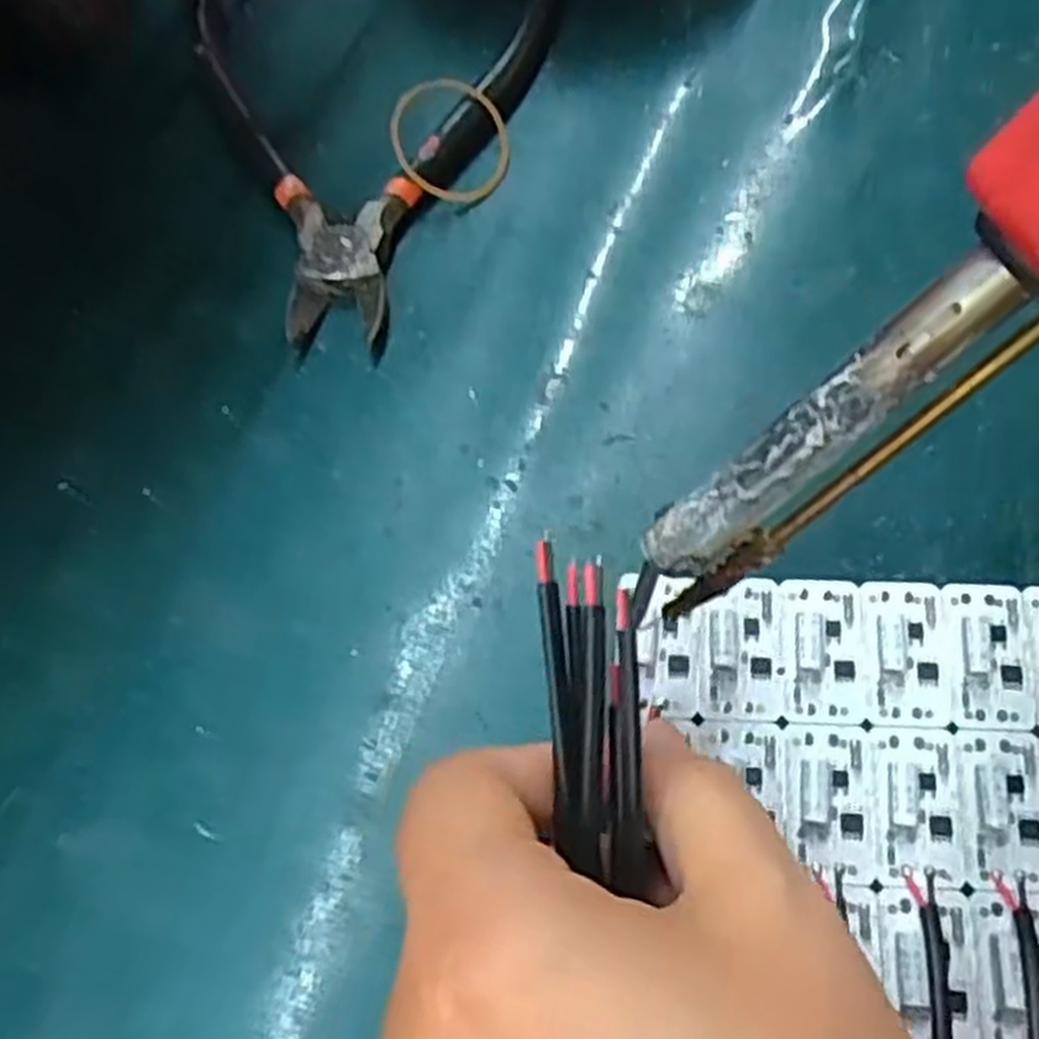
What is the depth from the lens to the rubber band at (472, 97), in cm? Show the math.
Opposite edges: (455, 77), (455, 207)
True size across the line of sight ≈ 3.8 cm
Size in the image = 207 − 77 = 130 px
Focal length ≈ 960 px
Distance = focal length × true size ÷ size in the image = 960 × 3.8 ÷ 130 = 28.1 cm
